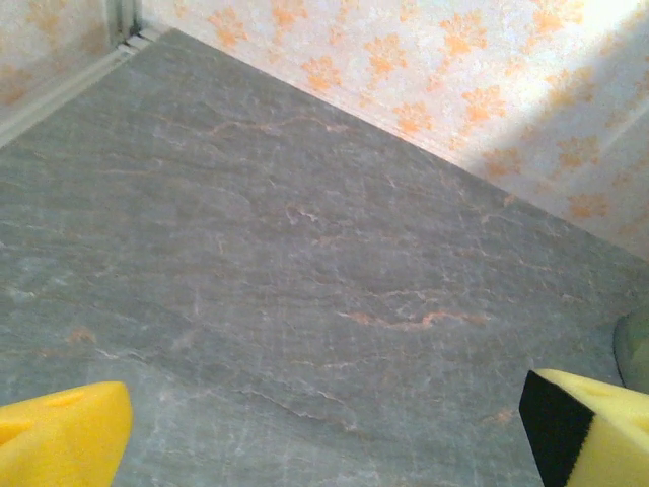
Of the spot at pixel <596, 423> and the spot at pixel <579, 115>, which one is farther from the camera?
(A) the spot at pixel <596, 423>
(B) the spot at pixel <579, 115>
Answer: B
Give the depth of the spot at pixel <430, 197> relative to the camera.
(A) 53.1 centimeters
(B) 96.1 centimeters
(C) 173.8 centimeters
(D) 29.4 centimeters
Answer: A
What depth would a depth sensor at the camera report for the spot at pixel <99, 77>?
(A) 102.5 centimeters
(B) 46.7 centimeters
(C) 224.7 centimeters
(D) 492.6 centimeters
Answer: B
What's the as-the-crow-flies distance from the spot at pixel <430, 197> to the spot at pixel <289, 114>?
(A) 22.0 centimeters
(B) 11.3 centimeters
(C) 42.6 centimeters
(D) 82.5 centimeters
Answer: A
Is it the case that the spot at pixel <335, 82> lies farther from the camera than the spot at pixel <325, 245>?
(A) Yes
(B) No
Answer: A
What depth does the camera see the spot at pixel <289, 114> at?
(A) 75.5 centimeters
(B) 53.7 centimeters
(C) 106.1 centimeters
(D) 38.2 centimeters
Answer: B
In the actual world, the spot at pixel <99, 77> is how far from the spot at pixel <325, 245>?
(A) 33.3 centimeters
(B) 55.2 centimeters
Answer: A
